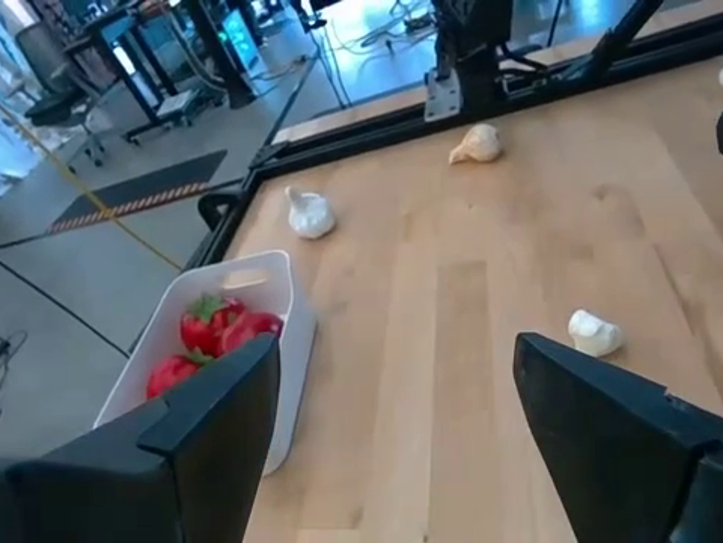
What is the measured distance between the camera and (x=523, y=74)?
677mm

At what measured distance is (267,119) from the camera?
147.91 inches

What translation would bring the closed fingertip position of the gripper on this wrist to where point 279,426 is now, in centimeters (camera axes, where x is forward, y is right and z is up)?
(27.8, -7.5, -10.3)

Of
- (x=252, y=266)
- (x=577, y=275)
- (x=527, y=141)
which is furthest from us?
(x=527, y=141)

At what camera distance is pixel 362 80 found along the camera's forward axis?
360.9 cm

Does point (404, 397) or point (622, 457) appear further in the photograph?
point (404, 397)

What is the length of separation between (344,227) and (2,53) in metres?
5.59

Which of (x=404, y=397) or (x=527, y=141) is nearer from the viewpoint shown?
(x=404, y=397)

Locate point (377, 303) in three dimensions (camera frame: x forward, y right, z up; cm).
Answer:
(48.9, 1.5, -3.2)

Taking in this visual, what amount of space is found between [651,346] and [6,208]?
18.641 ft

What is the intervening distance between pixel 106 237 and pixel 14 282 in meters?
0.72

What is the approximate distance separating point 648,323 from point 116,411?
0.42 meters

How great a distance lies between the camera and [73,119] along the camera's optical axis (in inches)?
187.55

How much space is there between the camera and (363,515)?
1.106 feet

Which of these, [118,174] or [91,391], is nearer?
[91,391]

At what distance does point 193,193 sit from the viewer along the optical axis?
325.2 centimetres

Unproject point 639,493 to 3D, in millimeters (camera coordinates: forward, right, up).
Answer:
(69, 40, -32)

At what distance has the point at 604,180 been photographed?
0.50 meters

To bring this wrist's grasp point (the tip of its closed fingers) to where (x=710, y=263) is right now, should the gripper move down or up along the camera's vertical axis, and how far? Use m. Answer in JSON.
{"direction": "up", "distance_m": 0.027}

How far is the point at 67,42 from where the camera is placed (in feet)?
13.97

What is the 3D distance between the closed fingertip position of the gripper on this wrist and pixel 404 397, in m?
0.30

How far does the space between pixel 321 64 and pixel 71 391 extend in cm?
323.5

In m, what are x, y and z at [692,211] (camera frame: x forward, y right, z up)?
(0.423, 0.287, 0.052)

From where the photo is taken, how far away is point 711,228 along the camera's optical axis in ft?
1.32

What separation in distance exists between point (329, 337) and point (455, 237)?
169 mm

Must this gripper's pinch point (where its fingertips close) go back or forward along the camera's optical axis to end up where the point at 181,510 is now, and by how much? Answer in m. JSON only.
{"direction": "back", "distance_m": 0.048}

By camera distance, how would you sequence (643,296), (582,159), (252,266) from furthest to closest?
1. (582,159)
2. (252,266)
3. (643,296)
